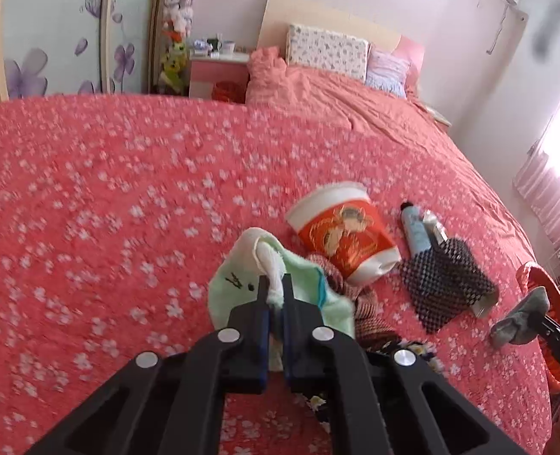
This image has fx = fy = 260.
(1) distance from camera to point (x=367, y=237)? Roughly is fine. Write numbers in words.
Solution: eight inches
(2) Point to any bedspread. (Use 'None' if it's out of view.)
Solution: (x=84, y=197)
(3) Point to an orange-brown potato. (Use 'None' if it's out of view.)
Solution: None
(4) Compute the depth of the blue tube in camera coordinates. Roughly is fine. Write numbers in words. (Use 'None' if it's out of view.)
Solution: ten inches
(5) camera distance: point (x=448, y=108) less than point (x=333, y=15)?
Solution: no
